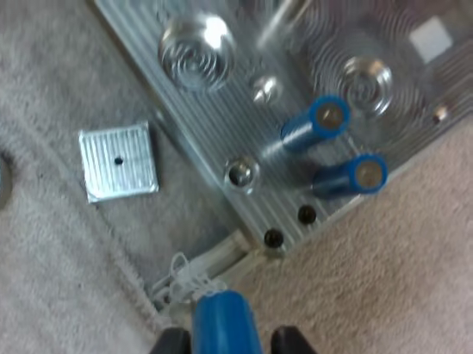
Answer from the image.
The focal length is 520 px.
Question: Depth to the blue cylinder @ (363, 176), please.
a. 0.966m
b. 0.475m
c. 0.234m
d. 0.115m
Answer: c

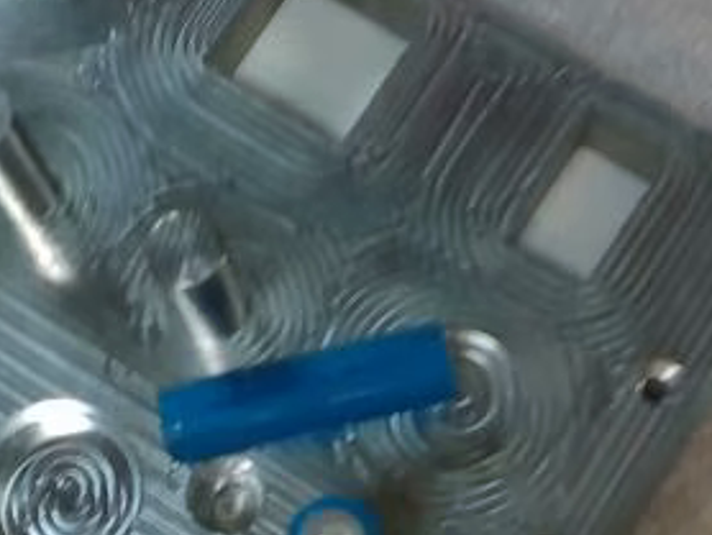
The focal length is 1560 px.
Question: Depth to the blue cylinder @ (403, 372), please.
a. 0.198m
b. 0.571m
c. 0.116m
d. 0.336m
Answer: d

